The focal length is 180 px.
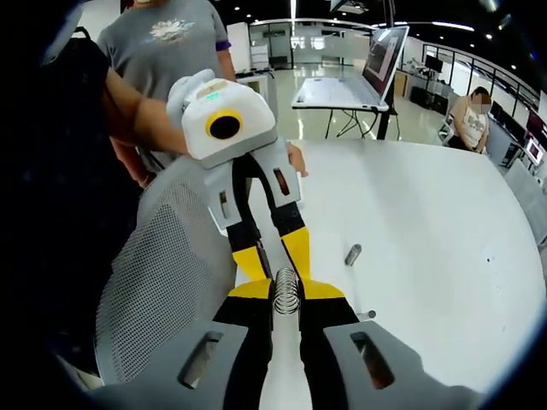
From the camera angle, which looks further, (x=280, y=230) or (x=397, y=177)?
(x=397, y=177)

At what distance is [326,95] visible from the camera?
44.1 centimetres

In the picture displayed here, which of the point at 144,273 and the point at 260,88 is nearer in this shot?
the point at 144,273

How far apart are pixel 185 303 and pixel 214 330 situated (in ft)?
0.712

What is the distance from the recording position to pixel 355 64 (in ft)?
12.175

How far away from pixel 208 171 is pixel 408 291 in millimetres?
342

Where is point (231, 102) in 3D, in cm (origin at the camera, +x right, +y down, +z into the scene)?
(-3.4, -6.7, 10.6)

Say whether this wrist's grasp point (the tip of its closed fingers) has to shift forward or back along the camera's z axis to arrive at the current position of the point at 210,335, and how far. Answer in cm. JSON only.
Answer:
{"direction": "back", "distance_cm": 7.2}

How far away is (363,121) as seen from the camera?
211.4 cm

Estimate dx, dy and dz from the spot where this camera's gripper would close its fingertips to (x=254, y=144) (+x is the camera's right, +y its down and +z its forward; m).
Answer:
(-0.027, -0.111, 0.023)

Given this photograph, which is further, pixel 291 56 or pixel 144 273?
pixel 291 56

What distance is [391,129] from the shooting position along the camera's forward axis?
2.135 meters

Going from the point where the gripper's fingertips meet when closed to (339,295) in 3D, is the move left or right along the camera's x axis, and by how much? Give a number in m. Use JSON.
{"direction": "right", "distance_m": 0.027}

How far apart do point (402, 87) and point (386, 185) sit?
15.585 feet

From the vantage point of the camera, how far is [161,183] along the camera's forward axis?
21.5 centimetres

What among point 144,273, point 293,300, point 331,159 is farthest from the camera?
point 331,159

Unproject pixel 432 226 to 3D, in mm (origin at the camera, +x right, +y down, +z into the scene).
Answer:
(338, 55, 296)

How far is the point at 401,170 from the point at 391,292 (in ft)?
1.134

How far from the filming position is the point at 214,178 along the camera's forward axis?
15.6 cm

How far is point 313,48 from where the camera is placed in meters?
3.638

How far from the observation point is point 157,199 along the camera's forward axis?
207mm

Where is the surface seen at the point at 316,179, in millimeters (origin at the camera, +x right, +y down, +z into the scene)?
(84, -53, 422)

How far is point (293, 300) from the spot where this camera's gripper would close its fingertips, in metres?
0.028

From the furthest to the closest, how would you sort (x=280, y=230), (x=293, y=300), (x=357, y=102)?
(x=357, y=102), (x=280, y=230), (x=293, y=300)

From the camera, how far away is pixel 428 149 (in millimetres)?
493

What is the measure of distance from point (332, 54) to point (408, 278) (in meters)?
5.597

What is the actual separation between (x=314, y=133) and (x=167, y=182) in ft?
7.027
